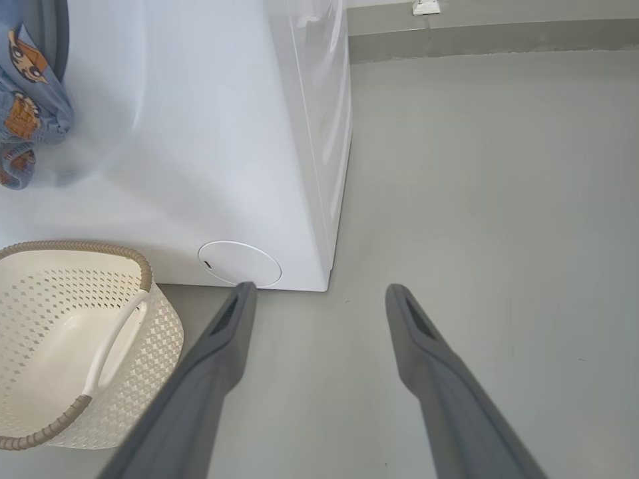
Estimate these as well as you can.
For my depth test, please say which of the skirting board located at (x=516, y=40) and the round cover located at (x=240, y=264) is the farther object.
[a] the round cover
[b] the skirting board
[b]
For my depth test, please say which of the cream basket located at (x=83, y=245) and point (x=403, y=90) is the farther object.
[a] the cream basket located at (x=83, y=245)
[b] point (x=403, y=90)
[b]
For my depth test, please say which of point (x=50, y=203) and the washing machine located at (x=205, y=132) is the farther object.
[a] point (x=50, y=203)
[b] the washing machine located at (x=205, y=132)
[a]
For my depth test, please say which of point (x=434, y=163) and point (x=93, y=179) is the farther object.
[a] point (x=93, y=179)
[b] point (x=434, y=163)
[b]
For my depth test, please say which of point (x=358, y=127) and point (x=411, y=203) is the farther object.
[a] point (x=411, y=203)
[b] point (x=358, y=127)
[b]
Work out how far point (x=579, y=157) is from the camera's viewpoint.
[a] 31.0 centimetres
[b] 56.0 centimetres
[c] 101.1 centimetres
[b]
